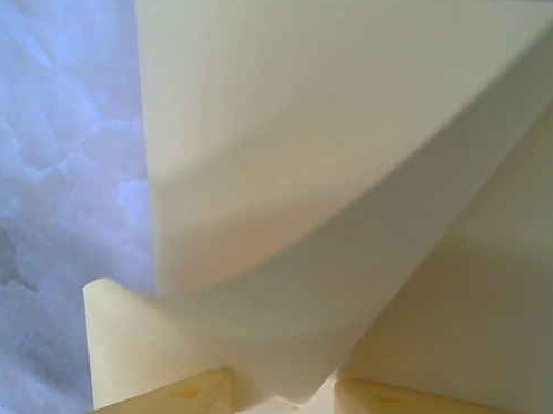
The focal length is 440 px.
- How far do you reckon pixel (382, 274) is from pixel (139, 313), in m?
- approx. 0.073 m
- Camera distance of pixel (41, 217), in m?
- approx. 0.130 m
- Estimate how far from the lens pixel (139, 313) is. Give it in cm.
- approx. 11.7 cm
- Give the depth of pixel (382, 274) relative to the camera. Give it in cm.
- approx. 7.0 cm
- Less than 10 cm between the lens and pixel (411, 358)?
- yes
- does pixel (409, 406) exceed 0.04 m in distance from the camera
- yes
